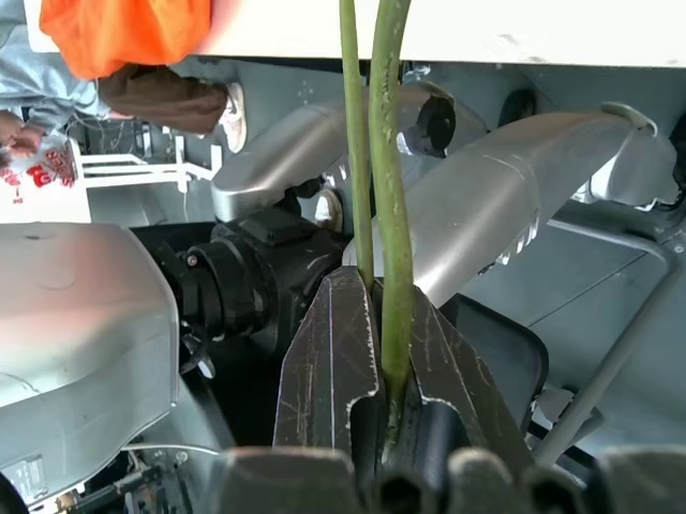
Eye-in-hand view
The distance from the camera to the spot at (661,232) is 27.3in.
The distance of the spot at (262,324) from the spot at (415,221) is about 5.2in.
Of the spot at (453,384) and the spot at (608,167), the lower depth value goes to the spot at (453,384).
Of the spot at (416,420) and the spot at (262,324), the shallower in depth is the spot at (416,420).
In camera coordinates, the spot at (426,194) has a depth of 12.9in.
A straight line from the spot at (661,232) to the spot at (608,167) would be 14.4in long.
